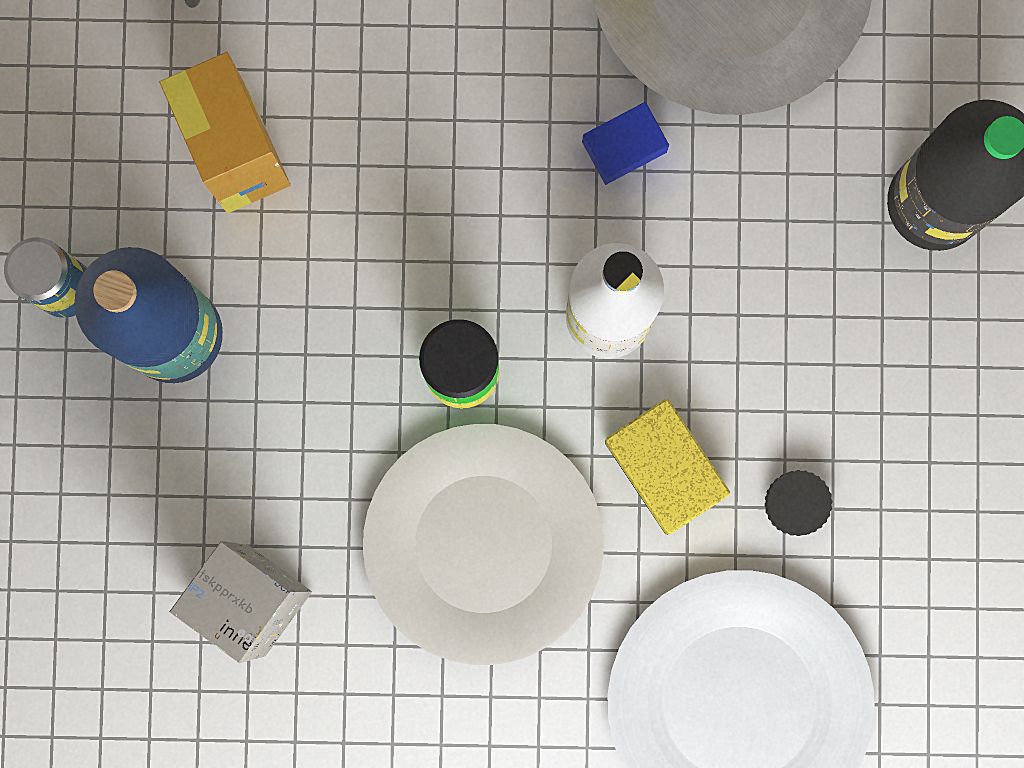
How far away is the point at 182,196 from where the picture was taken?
83.80 inches

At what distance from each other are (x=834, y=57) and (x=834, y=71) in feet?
0.042

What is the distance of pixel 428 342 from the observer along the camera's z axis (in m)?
1.994

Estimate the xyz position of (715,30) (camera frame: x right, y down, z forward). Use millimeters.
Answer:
(181, -315, 2135)

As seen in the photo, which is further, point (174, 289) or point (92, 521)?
point (92, 521)

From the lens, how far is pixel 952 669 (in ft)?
6.859

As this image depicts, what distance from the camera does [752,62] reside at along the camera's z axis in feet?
6.991

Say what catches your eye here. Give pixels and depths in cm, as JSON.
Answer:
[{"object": "bottle", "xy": [960, 176], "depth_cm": 187.2}]

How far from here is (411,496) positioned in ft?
6.874

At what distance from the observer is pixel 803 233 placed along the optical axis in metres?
2.124

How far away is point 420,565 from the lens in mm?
2096

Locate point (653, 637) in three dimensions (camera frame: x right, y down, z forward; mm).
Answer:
(123, 220, 2080)

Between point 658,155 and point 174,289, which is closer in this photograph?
point 174,289

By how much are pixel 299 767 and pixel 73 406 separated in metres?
0.374

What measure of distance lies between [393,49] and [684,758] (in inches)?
26.62

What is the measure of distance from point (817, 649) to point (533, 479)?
288mm

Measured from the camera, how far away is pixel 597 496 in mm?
2105
